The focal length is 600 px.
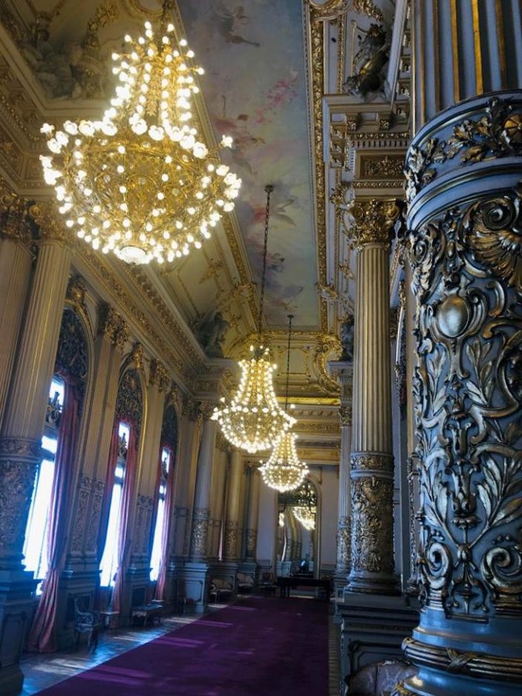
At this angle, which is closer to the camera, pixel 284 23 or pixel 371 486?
pixel 371 486

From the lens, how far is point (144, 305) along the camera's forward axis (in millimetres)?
12227

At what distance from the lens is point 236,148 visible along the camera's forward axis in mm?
10469

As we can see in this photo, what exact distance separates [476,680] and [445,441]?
0.50 meters

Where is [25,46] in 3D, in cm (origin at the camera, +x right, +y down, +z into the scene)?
(-271, -348, 689)

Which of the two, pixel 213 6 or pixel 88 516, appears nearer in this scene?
pixel 213 6

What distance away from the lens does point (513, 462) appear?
129 cm

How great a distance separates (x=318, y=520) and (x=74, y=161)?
60.8 ft

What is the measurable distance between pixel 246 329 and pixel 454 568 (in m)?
17.0

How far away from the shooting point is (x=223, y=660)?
330 inches

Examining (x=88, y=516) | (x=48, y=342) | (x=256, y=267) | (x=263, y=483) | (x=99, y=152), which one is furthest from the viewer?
(x=263, y=483)

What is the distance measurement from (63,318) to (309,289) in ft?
27.2

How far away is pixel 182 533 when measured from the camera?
50.0ft

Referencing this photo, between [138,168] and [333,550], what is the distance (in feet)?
60.9

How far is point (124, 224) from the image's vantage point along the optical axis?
531 centimetres

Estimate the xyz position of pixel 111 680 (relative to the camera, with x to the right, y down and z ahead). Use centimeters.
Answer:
(-169, 376, 676)

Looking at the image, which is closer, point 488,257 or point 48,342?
point 488,257

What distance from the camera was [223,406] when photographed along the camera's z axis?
15.9 m

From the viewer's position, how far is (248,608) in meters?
16.2

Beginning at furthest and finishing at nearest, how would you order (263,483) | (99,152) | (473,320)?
(263,483) → (99,152) → (473,320)

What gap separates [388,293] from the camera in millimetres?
6570

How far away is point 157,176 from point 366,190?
2.54 metres

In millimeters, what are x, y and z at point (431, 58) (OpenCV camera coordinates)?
(503, -853, 1760)
